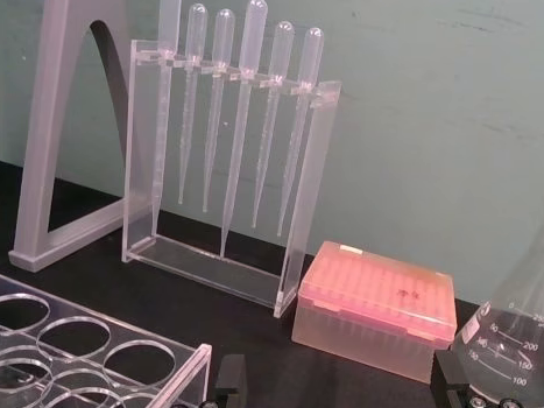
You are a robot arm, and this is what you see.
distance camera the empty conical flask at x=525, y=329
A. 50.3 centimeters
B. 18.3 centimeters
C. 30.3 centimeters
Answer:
C.
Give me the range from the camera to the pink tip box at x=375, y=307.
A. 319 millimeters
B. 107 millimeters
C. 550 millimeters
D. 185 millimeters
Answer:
A.
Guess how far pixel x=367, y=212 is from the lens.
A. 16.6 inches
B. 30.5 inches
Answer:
B.
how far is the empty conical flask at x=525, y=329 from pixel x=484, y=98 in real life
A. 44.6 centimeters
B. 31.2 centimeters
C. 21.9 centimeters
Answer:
A.
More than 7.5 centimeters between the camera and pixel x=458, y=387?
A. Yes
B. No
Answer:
A.
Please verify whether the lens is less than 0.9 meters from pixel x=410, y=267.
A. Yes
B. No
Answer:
A.
